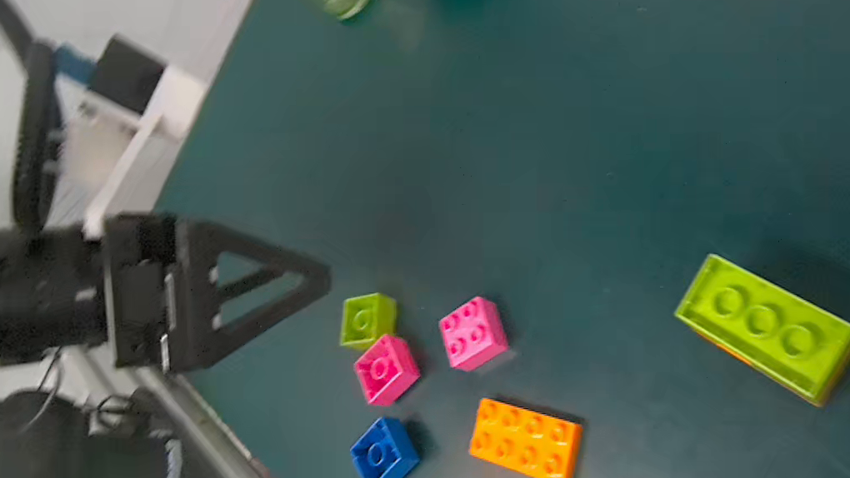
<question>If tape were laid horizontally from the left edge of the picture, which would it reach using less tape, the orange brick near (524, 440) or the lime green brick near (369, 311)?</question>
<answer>the lime green brick</answer>
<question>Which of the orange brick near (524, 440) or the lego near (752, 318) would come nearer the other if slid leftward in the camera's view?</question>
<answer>the lego</answer>
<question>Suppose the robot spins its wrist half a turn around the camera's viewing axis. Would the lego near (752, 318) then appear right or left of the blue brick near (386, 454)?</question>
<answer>left</answer>
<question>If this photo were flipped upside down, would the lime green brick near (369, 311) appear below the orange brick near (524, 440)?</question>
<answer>yes</answer>
